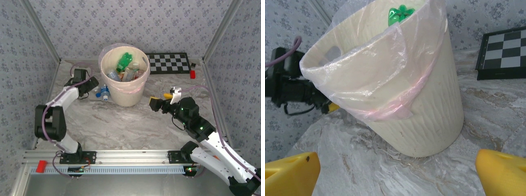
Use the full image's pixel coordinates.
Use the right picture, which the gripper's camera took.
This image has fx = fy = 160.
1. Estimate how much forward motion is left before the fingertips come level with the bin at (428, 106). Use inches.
6.2 inches
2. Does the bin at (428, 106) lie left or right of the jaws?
Right
